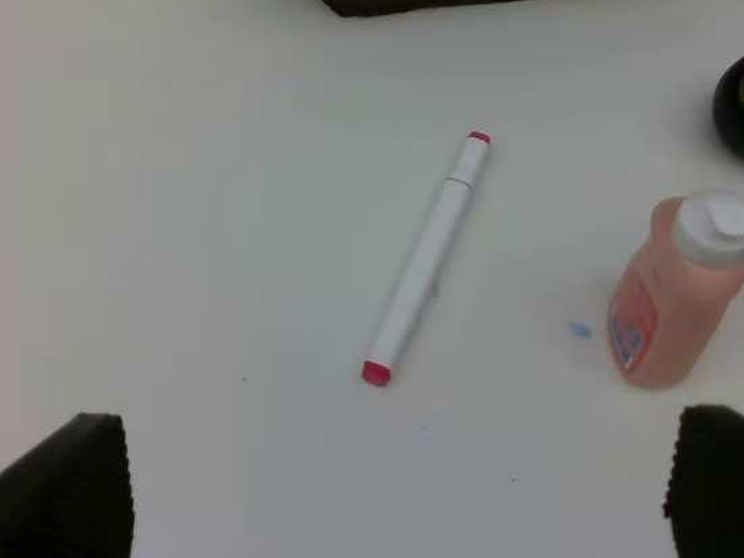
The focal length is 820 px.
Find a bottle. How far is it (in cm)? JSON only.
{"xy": [683, 279], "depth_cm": 31.1}
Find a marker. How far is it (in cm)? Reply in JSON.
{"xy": [417, 285], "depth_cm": 38.7}
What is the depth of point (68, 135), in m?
0.450
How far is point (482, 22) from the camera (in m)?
0.499
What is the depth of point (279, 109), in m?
0.461
